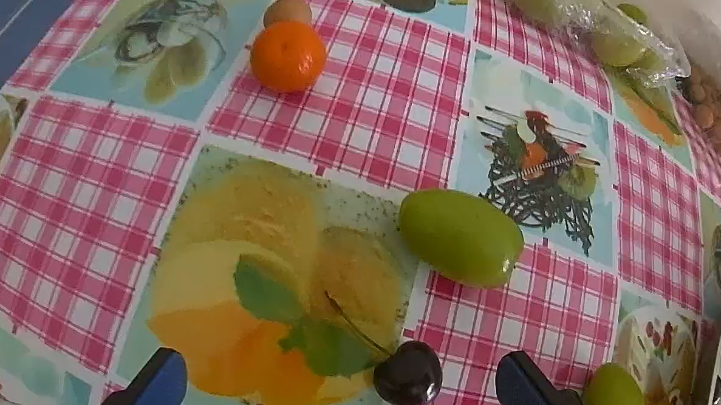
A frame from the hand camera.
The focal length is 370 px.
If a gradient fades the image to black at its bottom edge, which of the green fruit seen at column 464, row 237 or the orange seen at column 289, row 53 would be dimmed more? the green fruit
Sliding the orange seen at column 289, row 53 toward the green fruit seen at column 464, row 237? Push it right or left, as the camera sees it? right
